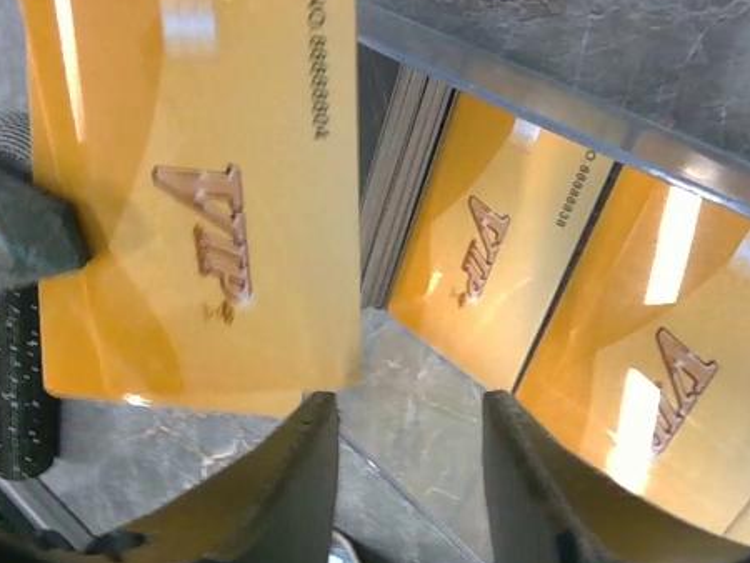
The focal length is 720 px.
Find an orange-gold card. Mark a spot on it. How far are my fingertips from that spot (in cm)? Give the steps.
Where the fingertips would meet: pixel (410, 405), depth ~ 14.9 cm
Orange-gold card: pixel (192, 49), depth ~ 12.1 cm
Ahead = object depth - fingertip depth = 12.1 - 14.9 = -2.8 cm
Right of the fingertips ~ -3.7 cm
Down from the fingertips ~ -6.3 cm
Straight-line distance = sqrt(ahead**2 + right**2 + down**2) = sqrt((-2.8)**2 + (-3.7)**2 + (-6.3)**2) = 7.8 cm
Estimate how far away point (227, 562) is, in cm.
6.4
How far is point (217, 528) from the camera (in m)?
0.078
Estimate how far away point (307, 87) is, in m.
0.125
